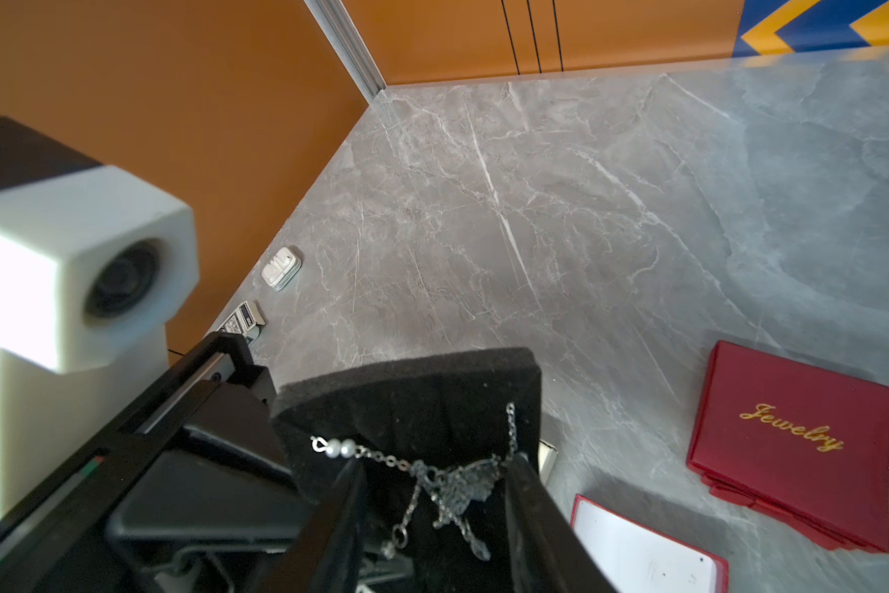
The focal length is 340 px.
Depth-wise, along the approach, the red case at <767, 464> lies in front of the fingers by 3.1 in.
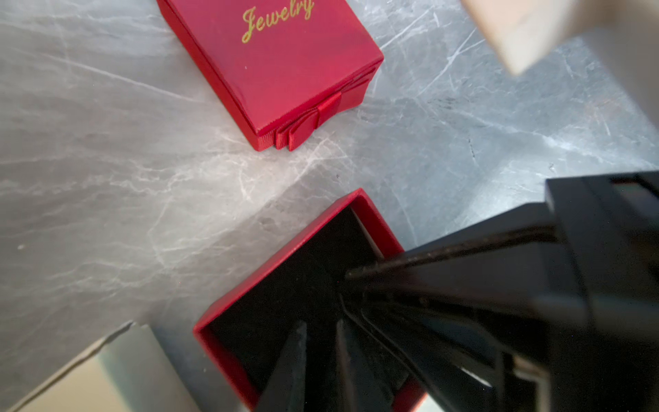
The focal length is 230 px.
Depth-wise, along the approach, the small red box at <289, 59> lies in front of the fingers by 2.7 in.
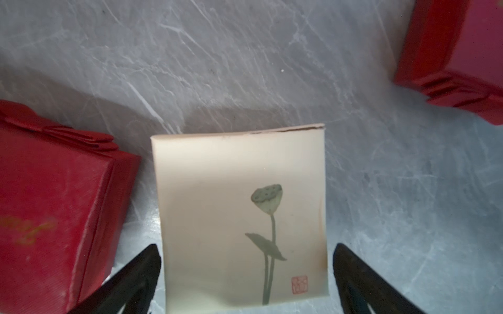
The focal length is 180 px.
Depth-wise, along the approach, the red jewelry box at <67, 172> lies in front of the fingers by 0.3 in.
